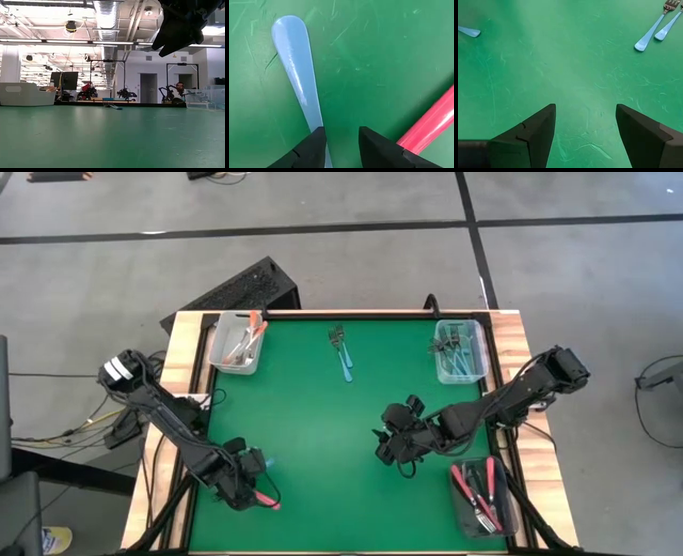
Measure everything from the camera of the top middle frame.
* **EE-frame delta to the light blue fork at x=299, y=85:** Left 0.9 in, up 1.2 in, forward 0.1 in
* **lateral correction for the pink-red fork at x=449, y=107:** Right
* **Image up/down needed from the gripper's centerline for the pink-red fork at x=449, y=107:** Up
